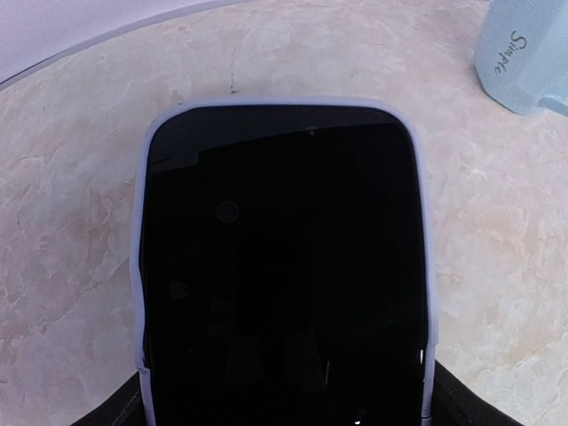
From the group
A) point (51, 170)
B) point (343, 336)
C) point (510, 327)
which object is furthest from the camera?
point (51, 170)

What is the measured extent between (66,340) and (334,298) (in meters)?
0.153

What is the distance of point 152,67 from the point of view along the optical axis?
0.610 ft

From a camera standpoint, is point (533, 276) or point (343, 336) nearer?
point (343, 336)

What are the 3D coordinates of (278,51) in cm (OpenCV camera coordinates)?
(-0.4, -10.5, 18.4)

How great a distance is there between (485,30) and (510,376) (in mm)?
198

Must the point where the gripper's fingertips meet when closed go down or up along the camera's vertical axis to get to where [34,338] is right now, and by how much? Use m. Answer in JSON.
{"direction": "down", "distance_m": 0.023}

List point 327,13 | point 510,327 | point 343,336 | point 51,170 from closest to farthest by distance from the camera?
point 343,336, point 510,327, point 51,170, point 327,13

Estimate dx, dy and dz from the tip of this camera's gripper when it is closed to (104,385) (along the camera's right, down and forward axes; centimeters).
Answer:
(-9.4, 3.7, 3.1)

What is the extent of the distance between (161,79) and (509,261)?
0.236m

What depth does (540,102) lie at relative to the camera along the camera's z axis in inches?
5.39

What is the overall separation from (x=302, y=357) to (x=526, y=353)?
0.143 meters

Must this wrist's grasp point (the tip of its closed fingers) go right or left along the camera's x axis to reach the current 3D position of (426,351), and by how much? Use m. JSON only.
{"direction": "right", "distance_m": 0.034}

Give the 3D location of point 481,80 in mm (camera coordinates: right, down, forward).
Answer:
(131, -89, 168)

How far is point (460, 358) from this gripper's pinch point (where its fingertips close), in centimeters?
9.1

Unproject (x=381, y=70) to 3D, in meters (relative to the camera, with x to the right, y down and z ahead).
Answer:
(0.061, -0.090, 0.178)

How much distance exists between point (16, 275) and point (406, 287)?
21.3cm

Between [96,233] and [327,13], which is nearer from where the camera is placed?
[96,233]

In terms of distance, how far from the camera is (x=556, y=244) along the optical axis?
0.456 ft

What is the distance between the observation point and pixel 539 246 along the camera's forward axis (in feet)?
0.457

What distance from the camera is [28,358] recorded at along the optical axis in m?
0.128

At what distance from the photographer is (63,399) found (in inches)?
4.79

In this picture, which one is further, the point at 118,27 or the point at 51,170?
the point at 118,27

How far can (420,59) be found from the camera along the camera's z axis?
18.1cm

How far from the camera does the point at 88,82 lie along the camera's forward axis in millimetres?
187

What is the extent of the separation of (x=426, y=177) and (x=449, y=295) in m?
0.062

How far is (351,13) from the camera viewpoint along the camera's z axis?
0.197 m
